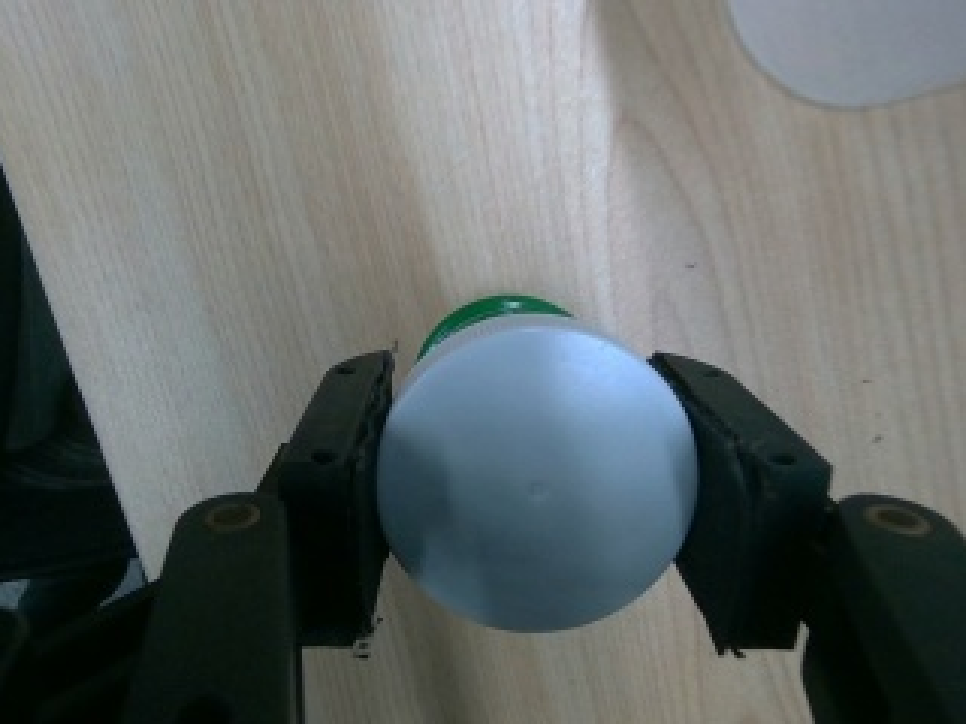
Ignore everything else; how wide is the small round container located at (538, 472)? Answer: Close to 0.039 m.
